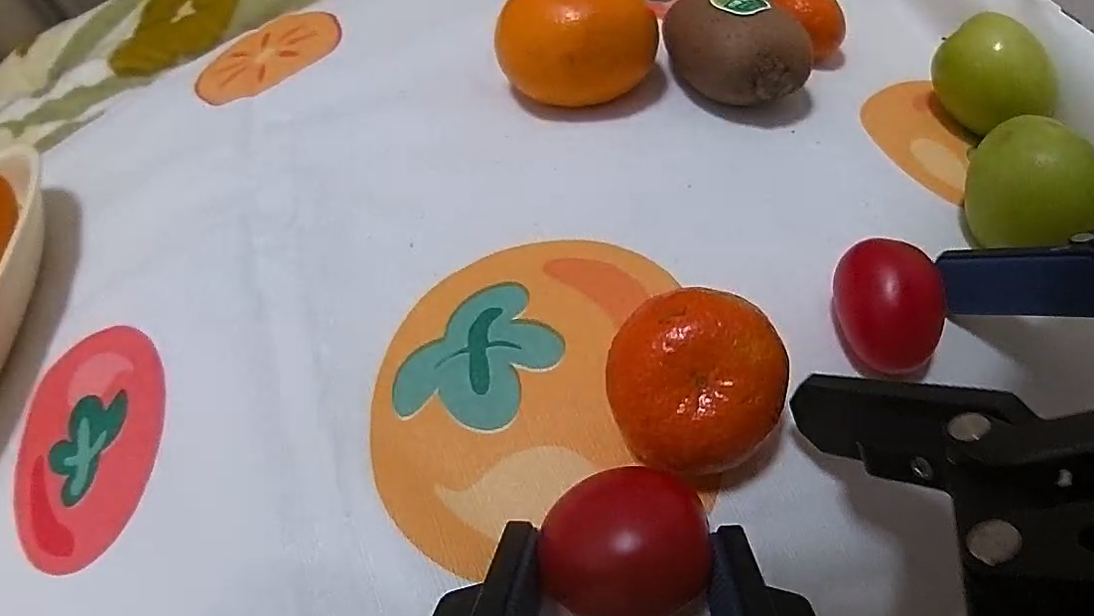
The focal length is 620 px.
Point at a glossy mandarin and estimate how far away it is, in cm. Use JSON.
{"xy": [697, 394], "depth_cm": 12.1}
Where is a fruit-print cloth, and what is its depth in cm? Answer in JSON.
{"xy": [283, 176], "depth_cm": 18.9}
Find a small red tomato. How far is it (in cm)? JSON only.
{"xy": [625, 573], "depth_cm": 10.6}
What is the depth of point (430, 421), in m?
0.145
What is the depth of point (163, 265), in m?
0.169
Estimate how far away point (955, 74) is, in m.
0.192
